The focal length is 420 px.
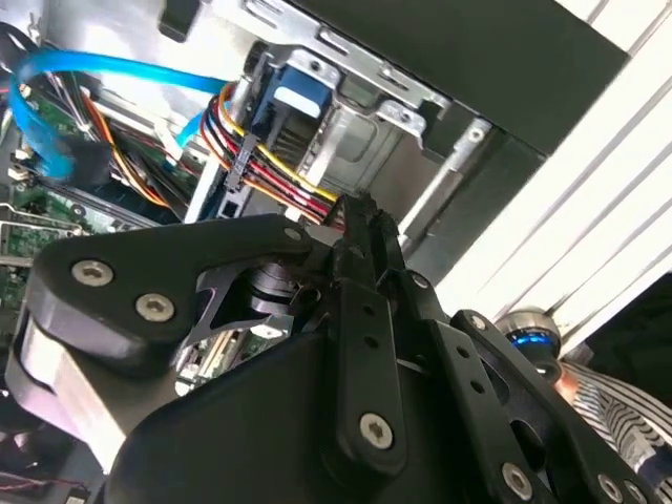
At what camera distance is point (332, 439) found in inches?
2.42

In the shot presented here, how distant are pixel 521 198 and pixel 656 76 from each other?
11.9 centimetres

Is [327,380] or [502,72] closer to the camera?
[327,380]

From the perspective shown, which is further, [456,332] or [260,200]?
[260,200]

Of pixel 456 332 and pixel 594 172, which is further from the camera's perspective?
pixel 594 172

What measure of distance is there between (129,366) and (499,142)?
0.126 metres

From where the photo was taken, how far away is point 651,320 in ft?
2.124

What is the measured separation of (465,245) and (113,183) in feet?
0.869

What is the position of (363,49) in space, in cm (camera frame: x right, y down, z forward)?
(0.9, -6.1, 12.6)

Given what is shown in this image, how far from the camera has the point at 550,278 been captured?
386 mm

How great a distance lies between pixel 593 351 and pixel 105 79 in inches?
30.76

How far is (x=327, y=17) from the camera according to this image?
0.117 metres

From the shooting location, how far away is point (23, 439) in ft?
1.053

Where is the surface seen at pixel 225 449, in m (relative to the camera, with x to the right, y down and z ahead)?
(-0.015, 0.028, 0.058)

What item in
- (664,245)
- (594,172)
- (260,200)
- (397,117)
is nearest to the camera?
(397,117)

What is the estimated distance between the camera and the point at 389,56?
12.3cm

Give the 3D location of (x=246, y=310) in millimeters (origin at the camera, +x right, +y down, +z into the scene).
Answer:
(-22, 15, 106)

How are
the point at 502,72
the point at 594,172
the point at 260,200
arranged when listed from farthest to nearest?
the point at 594,172 > the point at 260,200 > the point at 502,72

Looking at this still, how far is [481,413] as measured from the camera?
76 mm

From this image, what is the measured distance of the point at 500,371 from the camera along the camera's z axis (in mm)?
106

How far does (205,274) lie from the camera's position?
85 mm

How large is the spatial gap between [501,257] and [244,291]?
0.320 m

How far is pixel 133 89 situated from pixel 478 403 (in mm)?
318
